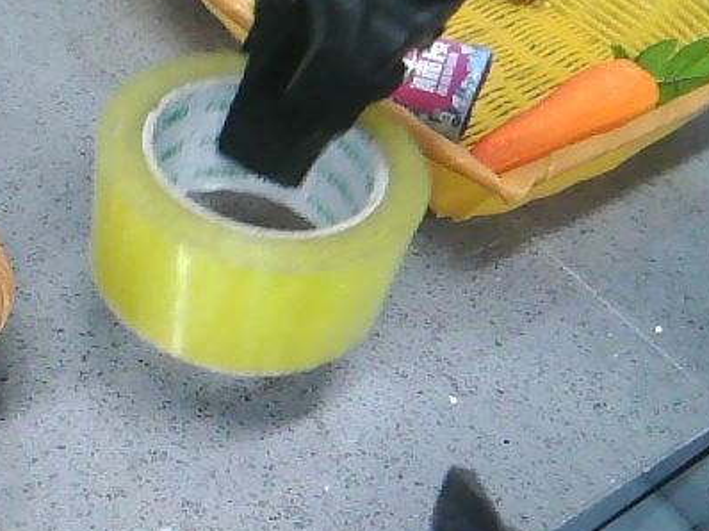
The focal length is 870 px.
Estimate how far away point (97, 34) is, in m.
0.508
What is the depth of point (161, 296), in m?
0.279
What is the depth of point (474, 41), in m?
0.541
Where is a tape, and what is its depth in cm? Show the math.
Pixel: (244, 296)
Endpoints: (99, 164), (392, 278)
Span in the image = √((392 - 99)² + (278 - 164)²) = 314 px
True span ≈ 10.3 cm
Distance = focal length · true span / span in the image = 870 · 10.3 / 314 = 28.5 cm
